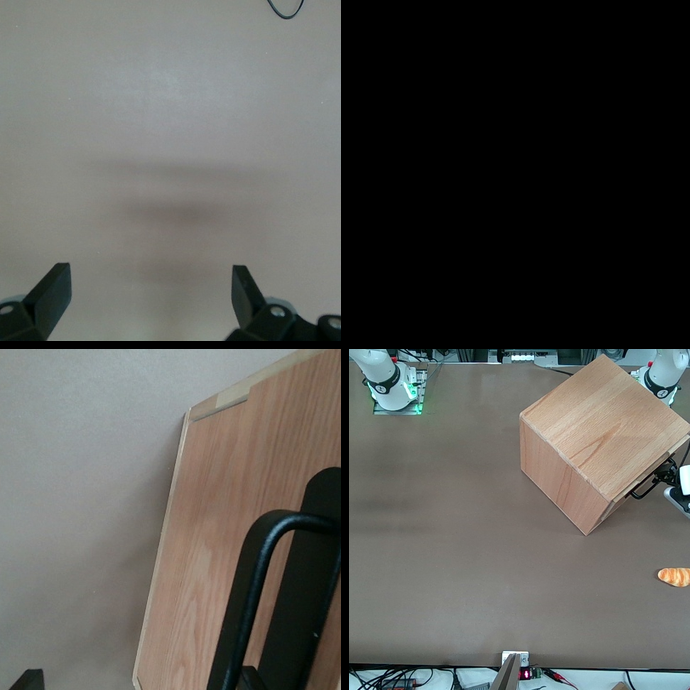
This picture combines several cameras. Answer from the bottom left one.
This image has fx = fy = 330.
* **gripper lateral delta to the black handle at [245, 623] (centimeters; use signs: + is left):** -4.6
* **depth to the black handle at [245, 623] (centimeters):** 13.4
